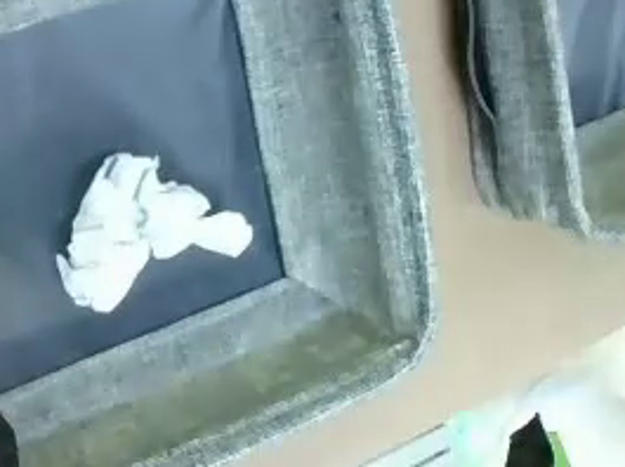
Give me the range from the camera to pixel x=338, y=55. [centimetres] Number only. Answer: 36.7
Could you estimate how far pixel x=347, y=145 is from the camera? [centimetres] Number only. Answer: 38.1
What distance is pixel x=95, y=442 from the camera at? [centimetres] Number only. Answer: 37.1
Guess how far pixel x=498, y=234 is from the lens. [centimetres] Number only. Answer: 43.7
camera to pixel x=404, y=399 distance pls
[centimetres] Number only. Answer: 44.8
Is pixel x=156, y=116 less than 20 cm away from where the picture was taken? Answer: no
